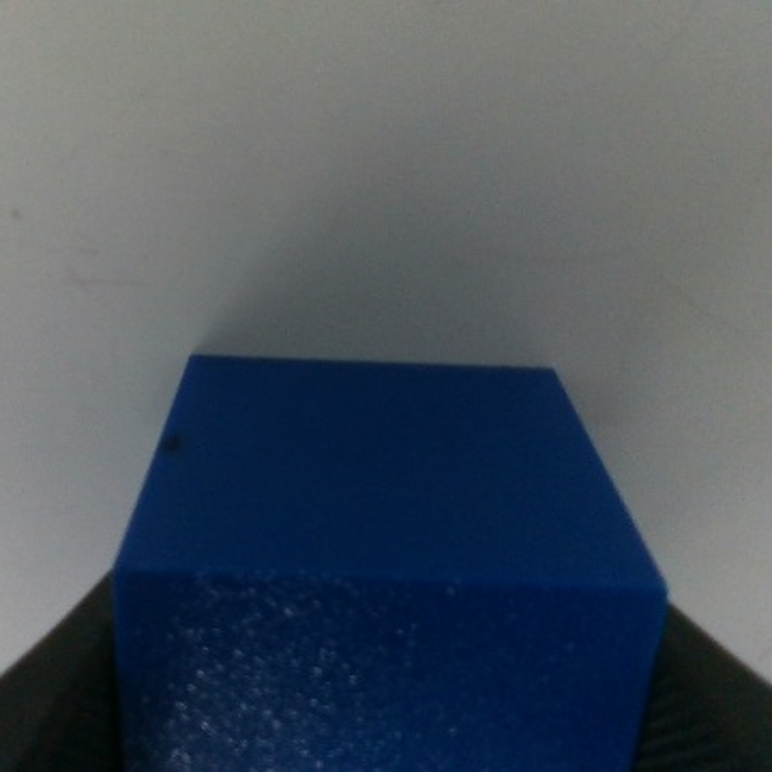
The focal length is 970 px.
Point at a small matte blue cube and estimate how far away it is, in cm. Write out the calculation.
Position in the image: (391, 590)
Edges: (116, 563), (652, 563)
Span in pixels = 652 - 116 = 536 px
True span ≈ 5.2 cm
Distance from the camera = focal length × true span / span in pixels = 970 × 5.2 / 536 = 9.4 cm
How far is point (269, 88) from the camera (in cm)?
12.2
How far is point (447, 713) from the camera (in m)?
0.10
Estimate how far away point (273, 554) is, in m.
0.09
